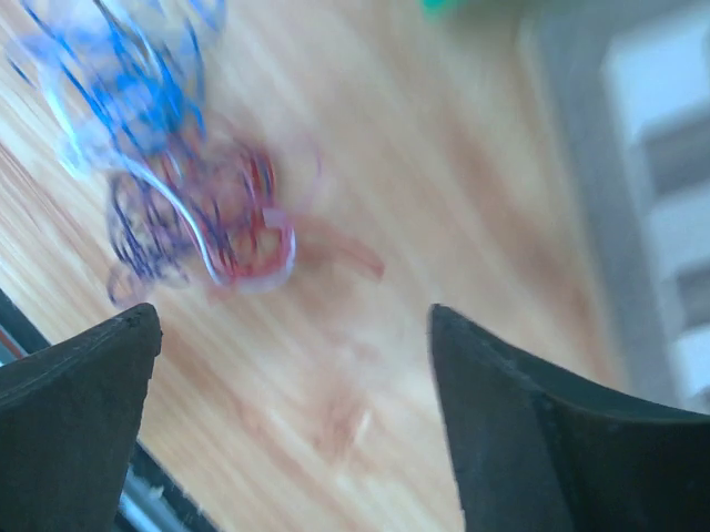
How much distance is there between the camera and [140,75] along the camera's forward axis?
0.229 metres

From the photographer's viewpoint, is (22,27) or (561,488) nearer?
(561,488)

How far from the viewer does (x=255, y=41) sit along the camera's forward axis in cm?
22.1

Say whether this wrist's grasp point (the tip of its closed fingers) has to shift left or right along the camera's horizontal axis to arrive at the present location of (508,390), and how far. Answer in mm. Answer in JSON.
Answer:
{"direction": "right", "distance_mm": 49}

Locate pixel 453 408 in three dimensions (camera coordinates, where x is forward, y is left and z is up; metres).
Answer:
(0.125, -0.025, -0.037)

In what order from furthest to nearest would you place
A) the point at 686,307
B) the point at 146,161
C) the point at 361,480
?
the point at 361,480, the point at 146,161, the point at 686,307

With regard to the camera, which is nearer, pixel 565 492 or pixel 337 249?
pixel 565 492

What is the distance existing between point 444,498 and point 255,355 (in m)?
0.138

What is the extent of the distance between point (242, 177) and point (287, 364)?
4.17 inches

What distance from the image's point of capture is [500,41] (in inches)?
8.47

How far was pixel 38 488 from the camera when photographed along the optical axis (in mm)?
81

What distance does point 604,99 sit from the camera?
18.8 cm

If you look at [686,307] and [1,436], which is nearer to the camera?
[1,436]

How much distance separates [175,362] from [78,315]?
66 millimetres

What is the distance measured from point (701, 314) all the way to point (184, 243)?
0.795 feet

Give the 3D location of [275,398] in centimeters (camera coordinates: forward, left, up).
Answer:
(27.3, 4.7, -7.7)

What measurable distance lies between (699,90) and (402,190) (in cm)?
11.8

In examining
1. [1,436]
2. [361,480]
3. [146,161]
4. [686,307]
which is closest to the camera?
[1,436]

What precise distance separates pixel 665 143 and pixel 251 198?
0.587 ft

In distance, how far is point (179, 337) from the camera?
0.877 ft

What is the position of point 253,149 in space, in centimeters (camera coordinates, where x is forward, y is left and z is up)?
(23.5, 5.1, 5.9)

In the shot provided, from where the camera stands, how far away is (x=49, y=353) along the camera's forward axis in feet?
0.322

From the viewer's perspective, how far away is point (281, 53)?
0.222m

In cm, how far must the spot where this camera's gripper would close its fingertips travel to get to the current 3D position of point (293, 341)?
11.8

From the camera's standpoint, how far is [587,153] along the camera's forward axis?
0.196 m

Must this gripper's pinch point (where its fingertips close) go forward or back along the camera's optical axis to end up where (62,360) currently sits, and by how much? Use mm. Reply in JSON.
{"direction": "back", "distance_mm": 55}

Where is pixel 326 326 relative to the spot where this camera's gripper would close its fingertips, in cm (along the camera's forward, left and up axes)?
(11.0, -0.5, -1.6)
